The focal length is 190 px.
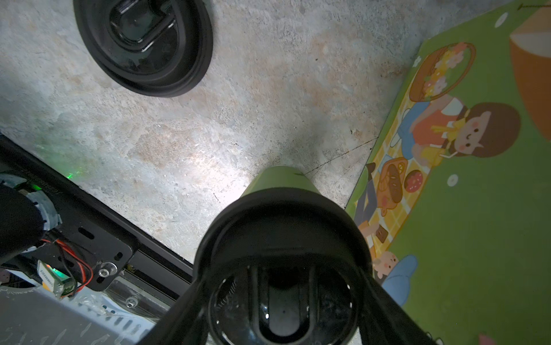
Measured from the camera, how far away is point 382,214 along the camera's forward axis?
0.151 metres

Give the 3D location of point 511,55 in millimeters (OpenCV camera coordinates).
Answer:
(115, -55, 98)

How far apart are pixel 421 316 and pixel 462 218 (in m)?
0.053

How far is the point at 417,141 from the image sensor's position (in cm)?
13.8

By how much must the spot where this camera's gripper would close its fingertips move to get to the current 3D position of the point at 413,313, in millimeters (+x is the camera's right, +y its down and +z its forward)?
(73, 24, 13)

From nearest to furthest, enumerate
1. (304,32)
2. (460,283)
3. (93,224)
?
(460,283), (304,32), (93,224)

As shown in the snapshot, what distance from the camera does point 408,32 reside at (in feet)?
0.550

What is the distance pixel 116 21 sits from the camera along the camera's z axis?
0.426ft

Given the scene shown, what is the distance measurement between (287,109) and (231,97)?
5.1 centimetres

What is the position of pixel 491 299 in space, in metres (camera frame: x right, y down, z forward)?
(0.086, 0.050, 0.080)

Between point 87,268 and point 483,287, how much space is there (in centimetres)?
30.5

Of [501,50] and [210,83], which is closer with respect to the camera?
[501,50]

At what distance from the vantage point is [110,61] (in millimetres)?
137

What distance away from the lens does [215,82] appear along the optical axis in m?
0.169

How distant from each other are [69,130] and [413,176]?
28.5 centimetres

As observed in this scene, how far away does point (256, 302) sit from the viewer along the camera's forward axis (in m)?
0.070

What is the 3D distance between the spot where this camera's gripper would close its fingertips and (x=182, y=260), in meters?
0.169

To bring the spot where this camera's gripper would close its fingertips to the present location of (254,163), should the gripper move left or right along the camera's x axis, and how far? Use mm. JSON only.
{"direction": "left", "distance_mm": 27}

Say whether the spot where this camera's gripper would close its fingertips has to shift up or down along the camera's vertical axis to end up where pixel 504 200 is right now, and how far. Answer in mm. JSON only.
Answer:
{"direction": "up", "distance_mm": 38}

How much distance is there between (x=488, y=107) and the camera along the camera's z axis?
0.101 meters

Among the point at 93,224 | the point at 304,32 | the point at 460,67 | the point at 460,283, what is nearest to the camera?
the point at 460,283

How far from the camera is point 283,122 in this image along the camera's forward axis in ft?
0.597

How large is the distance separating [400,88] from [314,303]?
186 millimetres

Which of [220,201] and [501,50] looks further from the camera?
[220,201]

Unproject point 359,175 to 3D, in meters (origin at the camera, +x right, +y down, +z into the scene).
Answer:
(0.078, 0.006, 0.201)

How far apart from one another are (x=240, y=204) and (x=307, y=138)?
0.121m
